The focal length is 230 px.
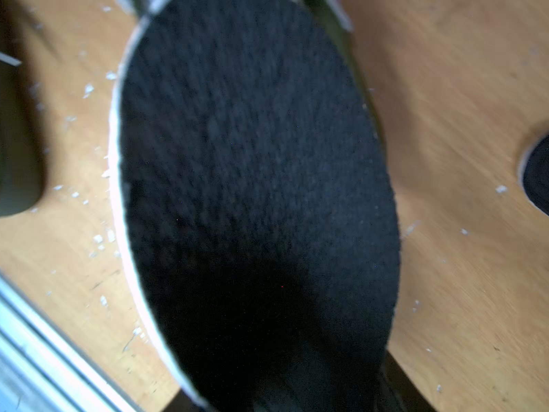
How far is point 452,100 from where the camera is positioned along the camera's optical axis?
0.186 m

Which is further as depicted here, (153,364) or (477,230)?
(153,364)

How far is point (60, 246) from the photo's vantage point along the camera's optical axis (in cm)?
25.4

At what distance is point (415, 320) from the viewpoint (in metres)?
0.203

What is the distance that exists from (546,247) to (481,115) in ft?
0.390

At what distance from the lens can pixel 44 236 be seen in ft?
0.843

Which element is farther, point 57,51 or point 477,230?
point 57,51

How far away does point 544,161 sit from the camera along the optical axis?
0.569ft

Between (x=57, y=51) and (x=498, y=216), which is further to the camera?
(x=57, y=51)

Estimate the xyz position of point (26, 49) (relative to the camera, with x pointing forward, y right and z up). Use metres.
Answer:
(0.243, -0.243, 0.143)

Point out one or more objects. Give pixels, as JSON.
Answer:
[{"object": "black insole", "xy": [253, 178]}]

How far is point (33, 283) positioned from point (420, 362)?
397mm

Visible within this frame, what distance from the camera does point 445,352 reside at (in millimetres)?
200

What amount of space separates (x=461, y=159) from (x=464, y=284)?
4.02 inches

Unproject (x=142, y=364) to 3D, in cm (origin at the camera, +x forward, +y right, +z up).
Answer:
(24.9, -13.6, -15.3)

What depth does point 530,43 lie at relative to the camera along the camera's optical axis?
6.85 inches

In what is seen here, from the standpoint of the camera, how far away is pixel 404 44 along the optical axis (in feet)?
0.617

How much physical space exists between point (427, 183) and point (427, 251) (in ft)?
0.186
